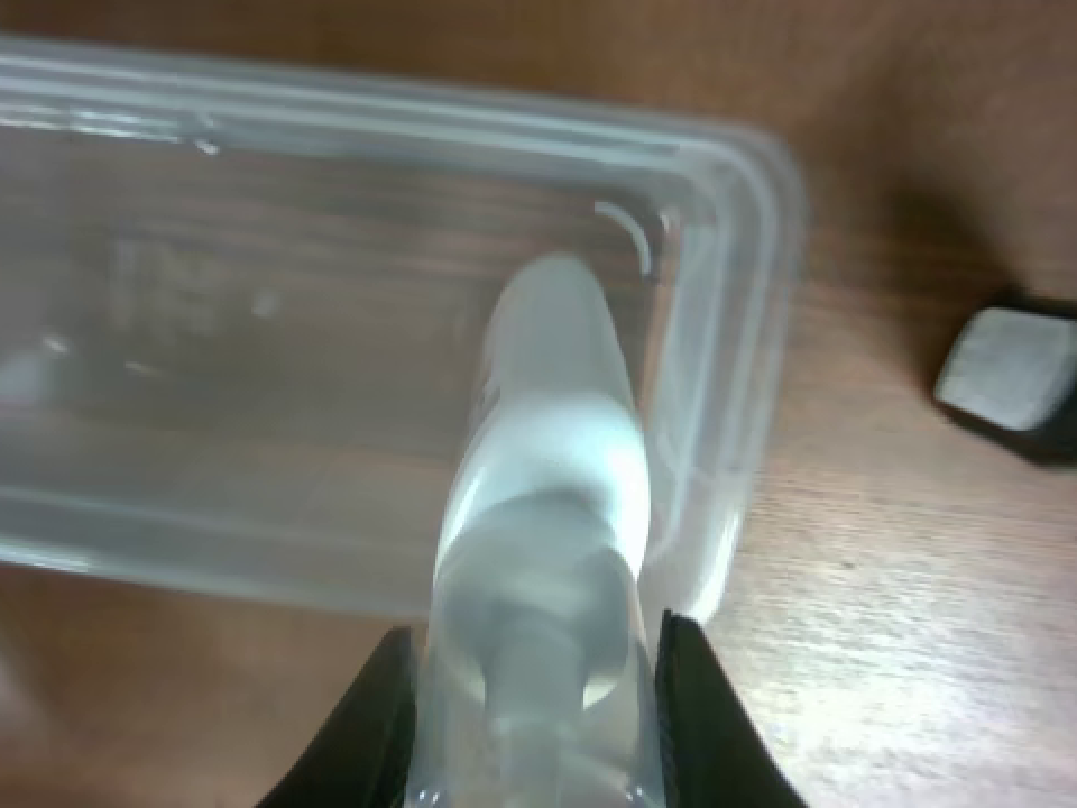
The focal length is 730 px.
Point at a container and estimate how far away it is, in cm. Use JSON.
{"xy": [149, 261], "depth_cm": 28.3}
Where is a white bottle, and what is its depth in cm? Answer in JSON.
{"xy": [562, 750], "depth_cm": 7.2}
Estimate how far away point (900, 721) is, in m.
0.307
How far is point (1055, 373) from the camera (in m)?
0.211
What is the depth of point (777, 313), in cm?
27.2
